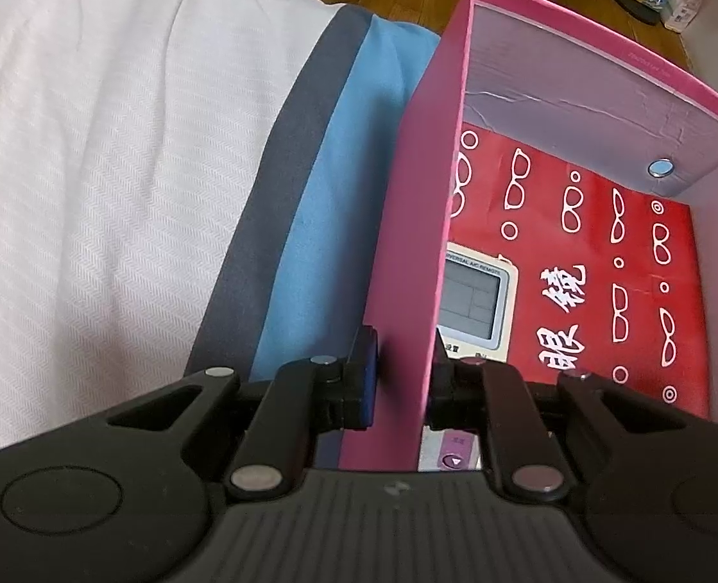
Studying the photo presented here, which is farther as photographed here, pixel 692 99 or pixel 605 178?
pixel 605 178

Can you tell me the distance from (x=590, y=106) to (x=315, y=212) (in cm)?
16.1

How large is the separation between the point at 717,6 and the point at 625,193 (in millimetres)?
1544

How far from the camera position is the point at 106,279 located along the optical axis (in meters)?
0.206

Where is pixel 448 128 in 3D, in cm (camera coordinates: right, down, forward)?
(2.9, -5.3, 15.1)

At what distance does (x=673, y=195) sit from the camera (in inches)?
10.83

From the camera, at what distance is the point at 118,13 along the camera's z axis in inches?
10.05

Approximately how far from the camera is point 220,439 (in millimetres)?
82

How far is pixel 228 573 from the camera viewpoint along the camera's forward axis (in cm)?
4.7

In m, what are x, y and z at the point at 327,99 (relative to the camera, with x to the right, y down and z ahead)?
(-0.020, -0.112, 0.266)

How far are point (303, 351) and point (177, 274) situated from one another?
6.9 centimetres

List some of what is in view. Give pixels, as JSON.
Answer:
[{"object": "open pink cardboard box", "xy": [408, 243]}, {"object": "red glasses-patterned sheet", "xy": [600, 281]}]

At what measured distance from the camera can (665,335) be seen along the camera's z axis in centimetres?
23.8

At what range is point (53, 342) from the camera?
19.2 centimetres

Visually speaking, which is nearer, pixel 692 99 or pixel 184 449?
pixel 184 449

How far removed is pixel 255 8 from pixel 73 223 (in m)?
0.192

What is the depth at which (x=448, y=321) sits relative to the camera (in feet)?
0.704

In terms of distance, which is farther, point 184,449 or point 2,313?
point 2,313
